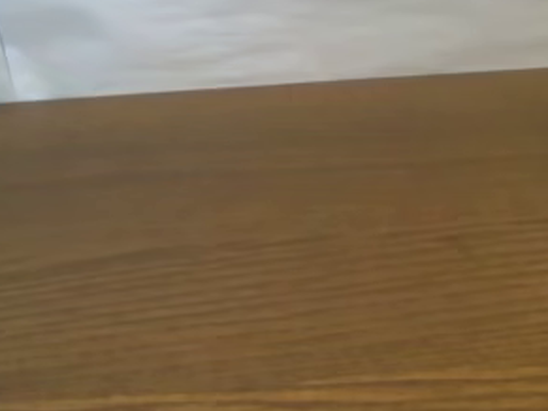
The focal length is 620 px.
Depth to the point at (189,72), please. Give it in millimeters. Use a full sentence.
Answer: Looking through the camera, the point at (189,72) is about 620 millimeters away.
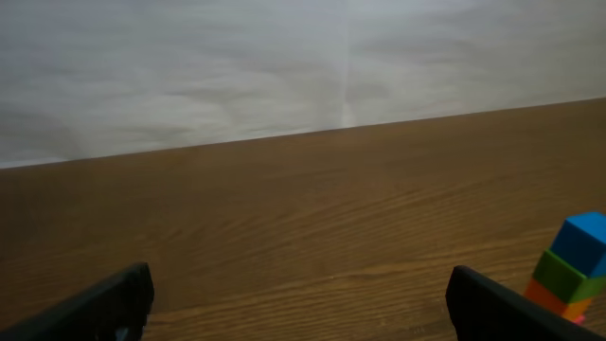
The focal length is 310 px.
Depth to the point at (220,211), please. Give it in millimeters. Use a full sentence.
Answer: Looking through the camera, the point at (220,211) is about 427 millimeters away.
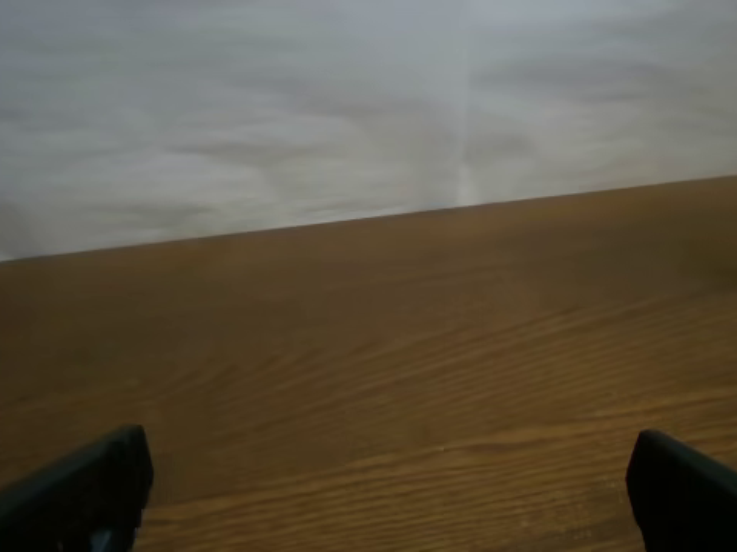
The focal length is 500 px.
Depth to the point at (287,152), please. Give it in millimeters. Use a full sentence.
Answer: Looking through the camera, the point at (287,152) is about 597 millimeters away.
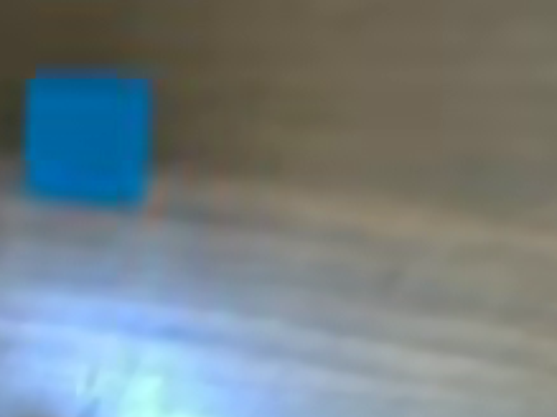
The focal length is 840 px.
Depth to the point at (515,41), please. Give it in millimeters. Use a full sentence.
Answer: Looking through the camera, the point at (515,41) is about 224 millimeters away.
